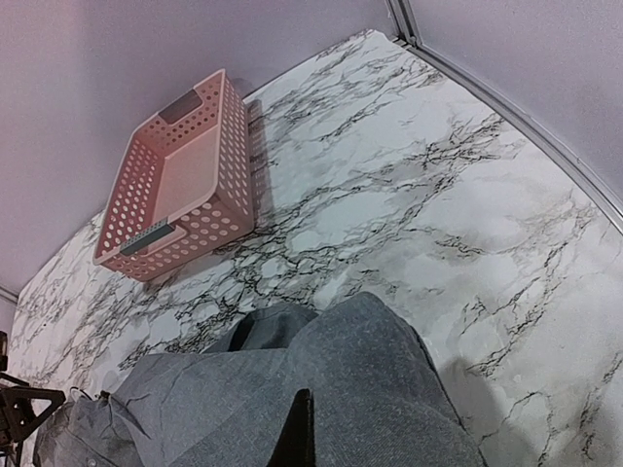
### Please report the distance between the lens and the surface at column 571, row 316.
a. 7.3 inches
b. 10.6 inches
a. 7.3 inches

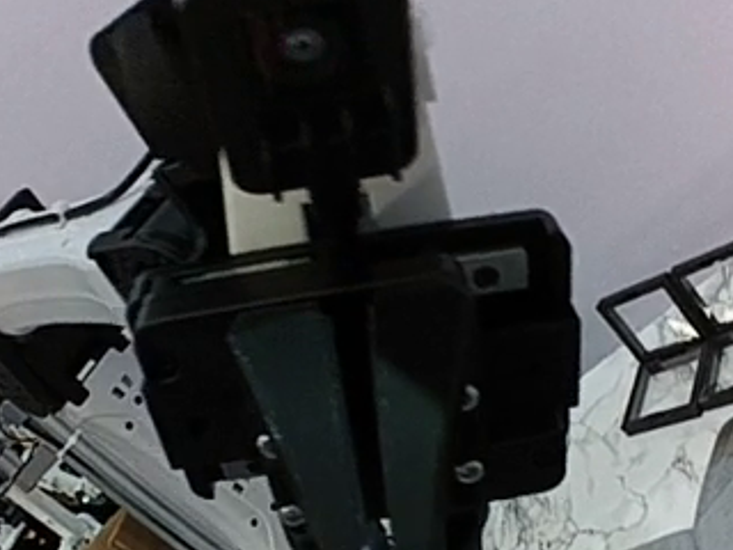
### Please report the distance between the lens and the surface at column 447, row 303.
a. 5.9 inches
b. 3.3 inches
a. 5.9 inches

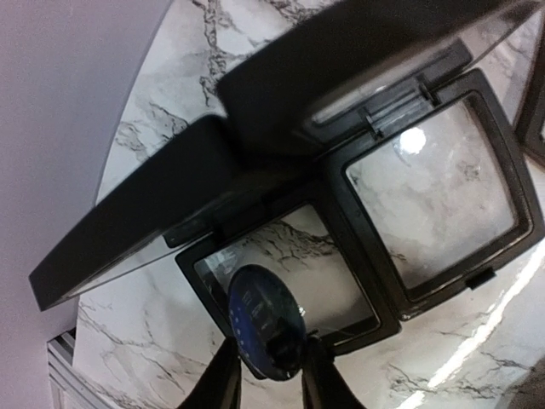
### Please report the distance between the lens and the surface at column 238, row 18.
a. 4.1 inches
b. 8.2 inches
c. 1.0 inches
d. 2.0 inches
a. 4.1 inches

